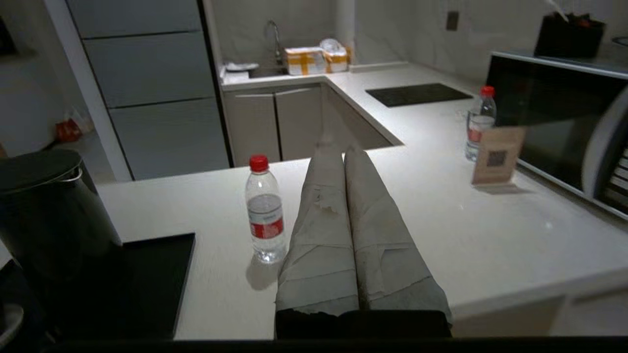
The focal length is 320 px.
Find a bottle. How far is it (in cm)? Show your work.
Location: (264, 211)
Edges: (247, 212), (282, 206)
Apparent size = sqrt((282 - 247)^2 + (212 - 206)^2) = 36 px
True size: about 6.3 cm
Depth = focal length * true size / apparent size = 320 * 6.3 / 36 = 56.0 cm
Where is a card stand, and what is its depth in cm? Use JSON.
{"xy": [495, 156], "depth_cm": 79.5}
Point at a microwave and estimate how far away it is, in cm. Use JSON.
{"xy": [554, 123], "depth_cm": 77.0}
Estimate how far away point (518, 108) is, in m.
0.863
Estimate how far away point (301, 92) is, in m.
2.037
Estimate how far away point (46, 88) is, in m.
3.130
